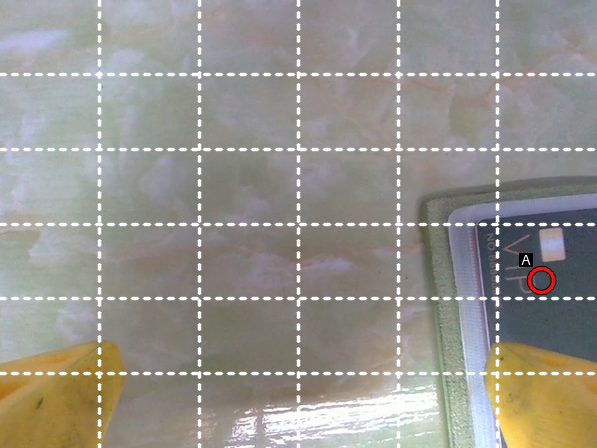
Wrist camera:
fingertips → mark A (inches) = 3.4
